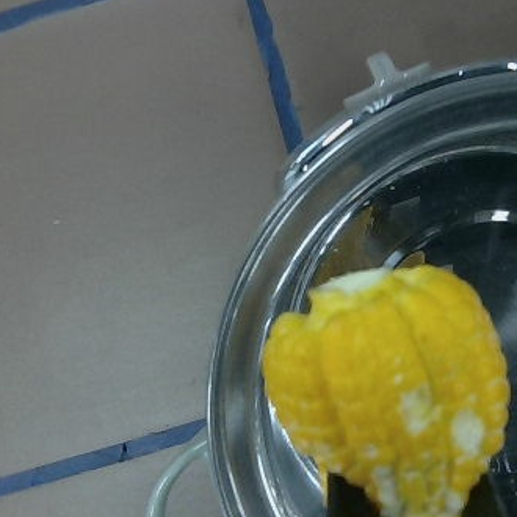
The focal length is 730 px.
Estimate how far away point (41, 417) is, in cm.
40.0
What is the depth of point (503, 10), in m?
0.38
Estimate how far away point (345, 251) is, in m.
0.30
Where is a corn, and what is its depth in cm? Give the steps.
Pixel: (384, 381)
Endpoints: (338, 472), (508, 385)
Apparent span = sqrt((508 - 338)**2 + (472 - 385)**2) = 191 px
True span ~ 3.6 cm
Depth = focal length * true span / apparent span = 730 * 3.6 / 191 = 13.8 cm
